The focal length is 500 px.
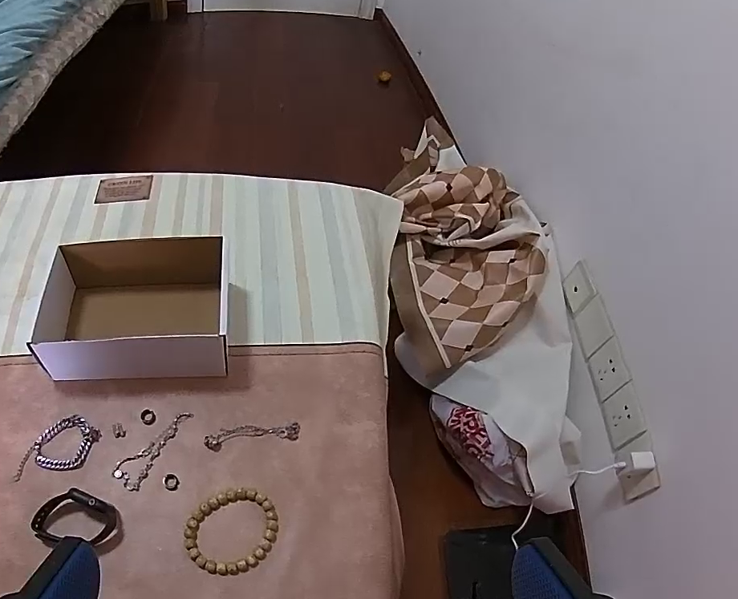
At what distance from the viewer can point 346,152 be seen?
148.3 cm

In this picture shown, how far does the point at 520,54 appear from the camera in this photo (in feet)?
3.554

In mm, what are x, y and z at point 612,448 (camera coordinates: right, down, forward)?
(428, 233, 754)

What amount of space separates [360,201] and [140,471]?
430mm

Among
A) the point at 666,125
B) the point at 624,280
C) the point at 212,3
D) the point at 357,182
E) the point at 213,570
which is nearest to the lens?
the point at 213,570

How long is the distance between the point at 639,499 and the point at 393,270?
0.610 meters

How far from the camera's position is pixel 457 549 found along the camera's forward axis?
0.798 meters

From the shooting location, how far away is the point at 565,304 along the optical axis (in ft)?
3.051

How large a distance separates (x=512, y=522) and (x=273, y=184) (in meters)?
0.733

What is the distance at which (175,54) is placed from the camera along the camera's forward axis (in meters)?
1.778

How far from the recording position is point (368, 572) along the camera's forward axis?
365 mm

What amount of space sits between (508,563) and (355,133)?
1.312 meters

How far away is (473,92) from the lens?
135.9 cm

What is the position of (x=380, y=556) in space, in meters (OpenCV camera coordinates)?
(0.014, 0.213, 0.377)

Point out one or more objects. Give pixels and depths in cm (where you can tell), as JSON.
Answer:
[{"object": "checkered cloth", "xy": [478, 273], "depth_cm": 94.5}, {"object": "empty white cardboard box", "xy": [141, 357], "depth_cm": 39.9}, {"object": "wooden bead bracelet", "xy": [231, 531]}, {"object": "silver chain bracelet", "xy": [61, 449]}, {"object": "black wristband", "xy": [77, 519], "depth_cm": 33.4}, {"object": "thin chain", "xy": [153, 453]}]

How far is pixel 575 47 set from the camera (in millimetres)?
864

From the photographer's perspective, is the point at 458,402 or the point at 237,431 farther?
the point at 458,402

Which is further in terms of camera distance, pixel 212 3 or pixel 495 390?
pixel 212 3
